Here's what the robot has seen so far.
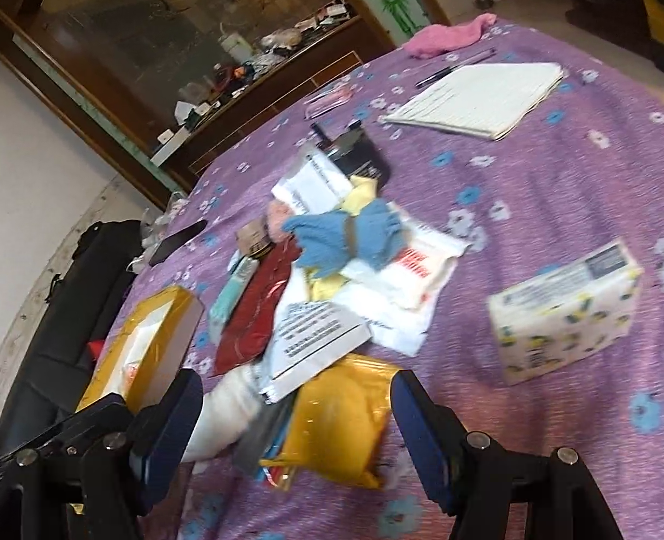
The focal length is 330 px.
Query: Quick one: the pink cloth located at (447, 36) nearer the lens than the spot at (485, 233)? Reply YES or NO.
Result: NO.
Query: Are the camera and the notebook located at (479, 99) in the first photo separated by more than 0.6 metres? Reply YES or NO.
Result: NO.
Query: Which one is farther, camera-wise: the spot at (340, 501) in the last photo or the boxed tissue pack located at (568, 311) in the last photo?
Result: spot at (340, 501) in the last photo
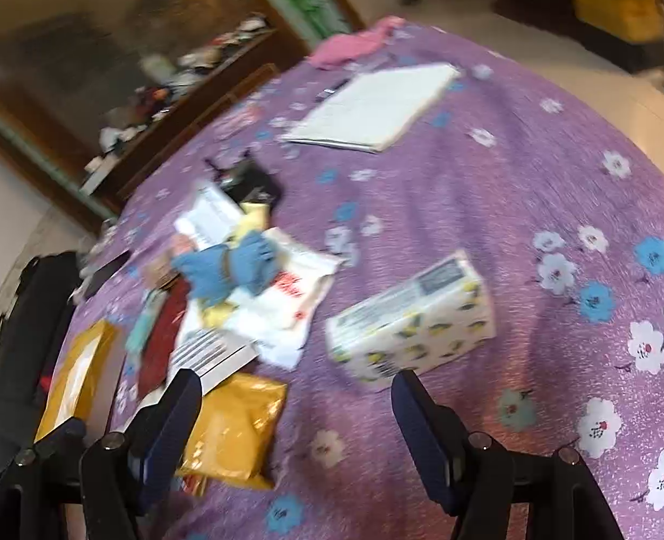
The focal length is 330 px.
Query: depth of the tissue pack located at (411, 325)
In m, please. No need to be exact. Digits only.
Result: 0.13
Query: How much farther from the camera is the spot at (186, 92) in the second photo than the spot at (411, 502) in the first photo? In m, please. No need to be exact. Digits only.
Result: 0.97
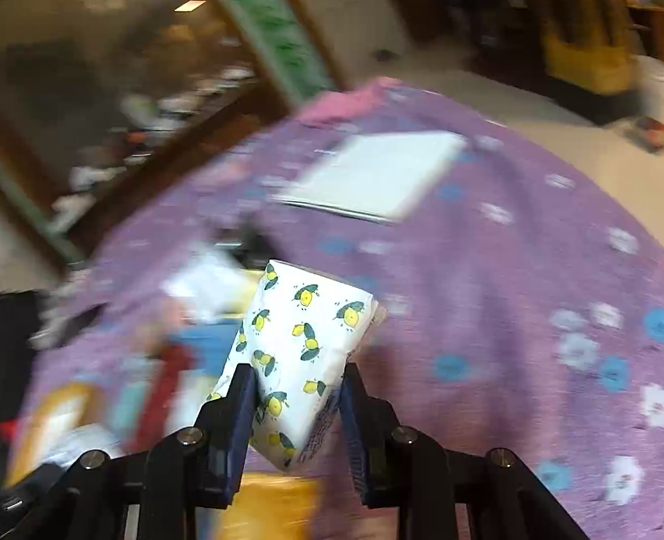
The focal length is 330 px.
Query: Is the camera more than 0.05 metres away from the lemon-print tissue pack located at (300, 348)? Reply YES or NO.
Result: YES.
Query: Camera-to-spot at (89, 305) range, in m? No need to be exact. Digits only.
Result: 0.52
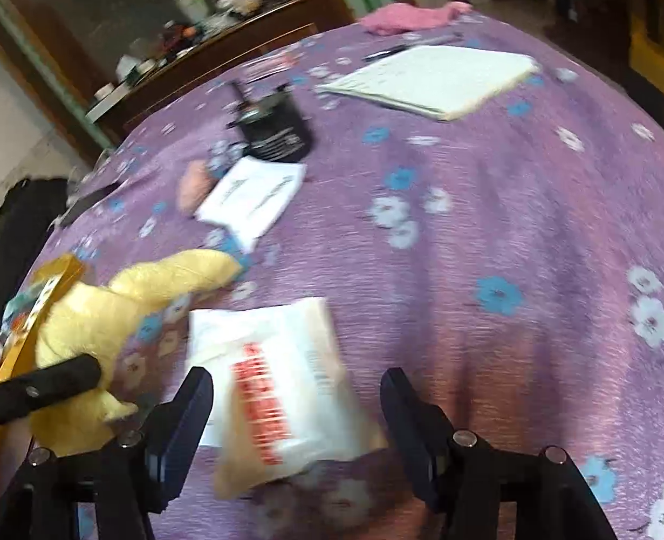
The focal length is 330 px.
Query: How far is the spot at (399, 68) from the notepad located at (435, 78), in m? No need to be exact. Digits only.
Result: 0.07
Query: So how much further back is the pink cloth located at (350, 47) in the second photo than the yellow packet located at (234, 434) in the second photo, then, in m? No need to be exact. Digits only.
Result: 0.35
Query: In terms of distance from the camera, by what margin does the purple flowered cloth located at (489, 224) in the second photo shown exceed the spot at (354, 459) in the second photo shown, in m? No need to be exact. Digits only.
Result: 0.04
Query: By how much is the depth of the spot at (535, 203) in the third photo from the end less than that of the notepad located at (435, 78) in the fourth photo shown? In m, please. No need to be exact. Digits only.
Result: 0.10
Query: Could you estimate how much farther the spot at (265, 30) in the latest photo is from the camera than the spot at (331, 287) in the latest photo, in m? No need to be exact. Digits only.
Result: 0.79
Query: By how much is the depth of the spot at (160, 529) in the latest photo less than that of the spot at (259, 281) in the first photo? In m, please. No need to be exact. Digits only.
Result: 0.18
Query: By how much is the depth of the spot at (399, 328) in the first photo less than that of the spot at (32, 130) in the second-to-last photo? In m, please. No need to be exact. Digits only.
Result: 0.84
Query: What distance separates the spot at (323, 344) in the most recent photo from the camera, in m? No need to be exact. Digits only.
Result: 0.15
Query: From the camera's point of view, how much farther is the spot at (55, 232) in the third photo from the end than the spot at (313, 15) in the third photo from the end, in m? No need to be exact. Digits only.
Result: 0.39
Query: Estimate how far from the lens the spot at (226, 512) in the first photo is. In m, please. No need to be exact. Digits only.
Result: 0.17
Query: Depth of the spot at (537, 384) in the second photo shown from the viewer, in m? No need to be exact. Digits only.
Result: 0.13
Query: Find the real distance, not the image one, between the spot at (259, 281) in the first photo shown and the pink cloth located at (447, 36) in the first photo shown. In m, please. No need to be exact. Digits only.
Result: 0.55
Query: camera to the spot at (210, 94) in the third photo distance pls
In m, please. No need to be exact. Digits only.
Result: 1.13
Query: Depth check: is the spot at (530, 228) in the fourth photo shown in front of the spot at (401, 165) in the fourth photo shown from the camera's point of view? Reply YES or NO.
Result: YES.
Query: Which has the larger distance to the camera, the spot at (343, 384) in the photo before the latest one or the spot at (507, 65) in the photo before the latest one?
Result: spot at (507, 65) in the photo before the latest one
